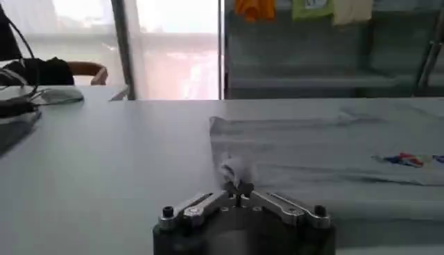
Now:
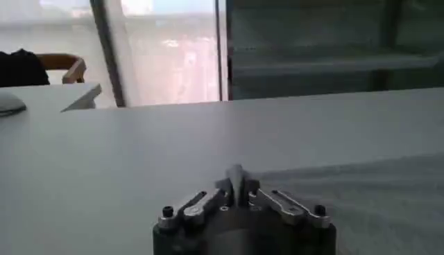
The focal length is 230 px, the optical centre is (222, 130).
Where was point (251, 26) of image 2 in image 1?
[248, 47]
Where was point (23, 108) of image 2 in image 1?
[82, 98]
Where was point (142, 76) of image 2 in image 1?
[153, 84]
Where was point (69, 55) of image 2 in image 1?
[94, 64]
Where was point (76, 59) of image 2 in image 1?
[100, 68]
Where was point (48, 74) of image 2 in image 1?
[75, 79]
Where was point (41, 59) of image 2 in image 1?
[71, 66]
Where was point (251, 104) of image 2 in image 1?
[234, 102]
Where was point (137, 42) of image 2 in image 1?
[150, 55]
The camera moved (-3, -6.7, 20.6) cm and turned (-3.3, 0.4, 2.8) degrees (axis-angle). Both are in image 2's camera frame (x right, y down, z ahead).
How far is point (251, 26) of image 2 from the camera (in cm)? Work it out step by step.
Match in image 1: (248, 47)
Lens distortion: small
With the camera's turn undone = (248, 47) rotated by (3.3, -0.4, -2.8) degrees = (242, 31)
Shift in x = 242 − 251 = -9 px, too small to triangulate
Estimated depth ≈ 121.7 cm
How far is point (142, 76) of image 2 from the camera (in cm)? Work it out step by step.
Match in image 1: (153, 84)
Lens distortion: small
With the camera's turn undone = (153, 84) rotated by (3.3, -0.4, -2.8) degrees = (148, 73)
Shift in x = 148 − 142 = 6 px, too small to triangulate
Estimated depth ≈ 153.0 cm
